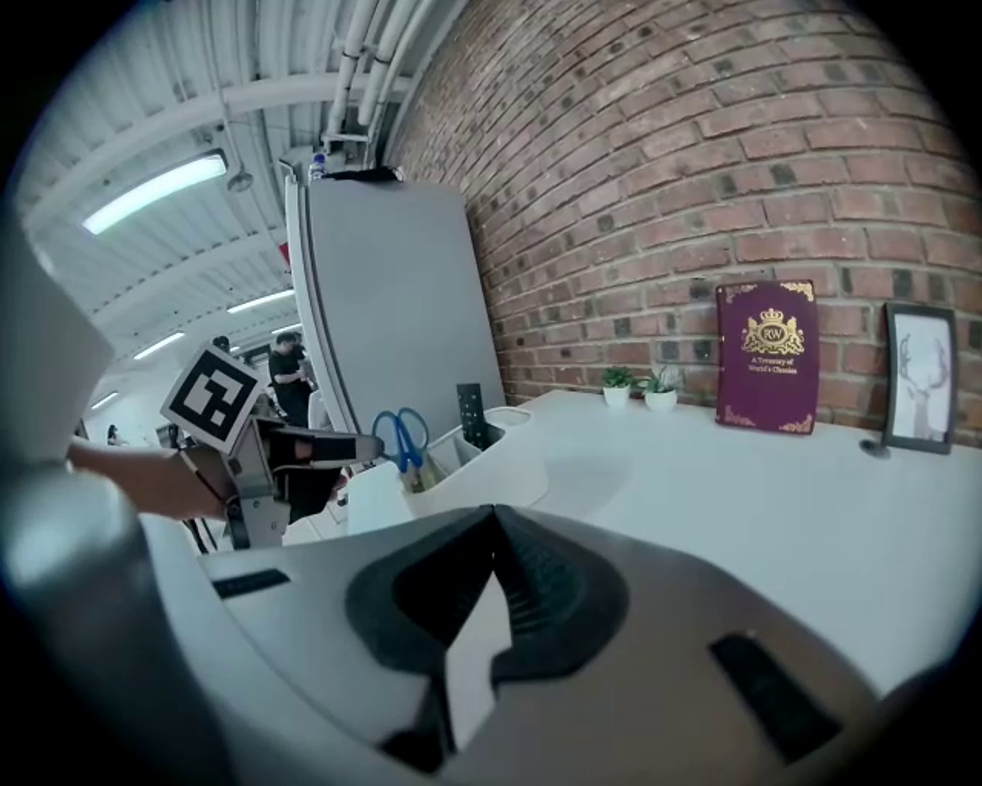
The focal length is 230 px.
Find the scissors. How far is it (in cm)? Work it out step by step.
Position in the image: (407, 452)
Edge pixels: (391, 412), (418, 469)
Apparent size = √((418 - 391)² + (469 - 412)²) = 63 px
Physical size ≈ 7.3 cm
Distance = focal length × physical size / apparent size = 230 × 7.3 / 63 = 26.7 cm
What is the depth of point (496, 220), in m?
0.683
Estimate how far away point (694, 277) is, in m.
0.326
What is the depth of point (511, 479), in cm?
25.0
